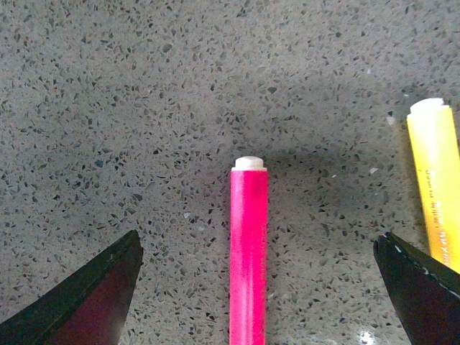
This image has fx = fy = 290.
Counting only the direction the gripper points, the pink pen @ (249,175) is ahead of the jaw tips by 0.024 m.
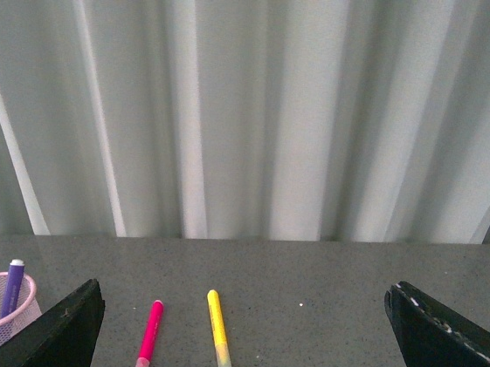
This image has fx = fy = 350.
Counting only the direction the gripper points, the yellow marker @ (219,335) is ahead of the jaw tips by 0.224 m.
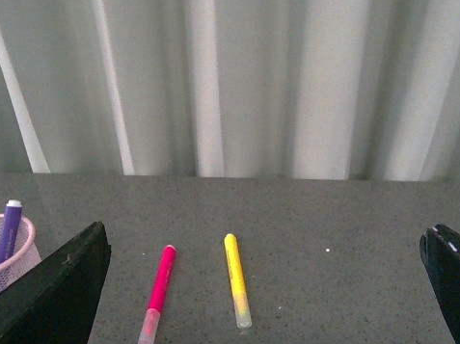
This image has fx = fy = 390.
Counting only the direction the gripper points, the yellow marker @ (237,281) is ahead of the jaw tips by 0.227 m.
